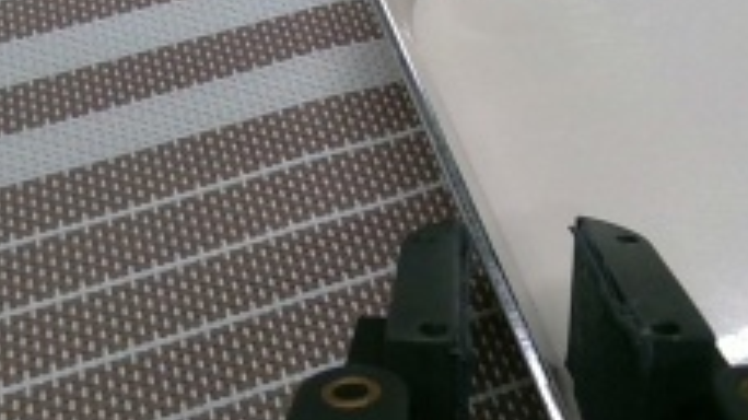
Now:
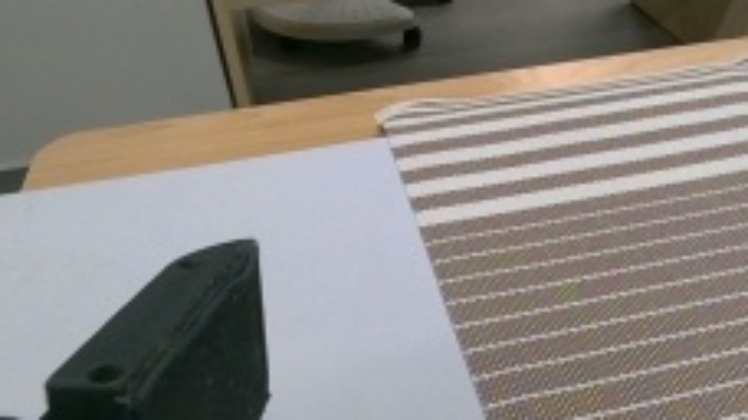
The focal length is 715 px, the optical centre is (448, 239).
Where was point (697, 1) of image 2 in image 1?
out of view
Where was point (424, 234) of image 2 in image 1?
out of view
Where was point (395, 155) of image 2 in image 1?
out of view
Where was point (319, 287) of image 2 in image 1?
out of view
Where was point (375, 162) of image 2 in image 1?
out of view
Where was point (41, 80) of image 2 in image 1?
out of view
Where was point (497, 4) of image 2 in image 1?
out of view
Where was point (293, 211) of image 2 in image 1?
out of view
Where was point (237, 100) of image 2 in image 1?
out of view
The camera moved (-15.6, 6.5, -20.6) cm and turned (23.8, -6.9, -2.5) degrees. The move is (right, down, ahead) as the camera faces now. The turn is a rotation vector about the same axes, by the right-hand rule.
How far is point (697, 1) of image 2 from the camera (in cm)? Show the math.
Match in image 1: out of view, so can't triangulate
Depth ~ 176.7 cm
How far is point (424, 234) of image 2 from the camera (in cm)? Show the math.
Match in image 1: out of view, so can't triangulate
Depth ~ 31.2 cm
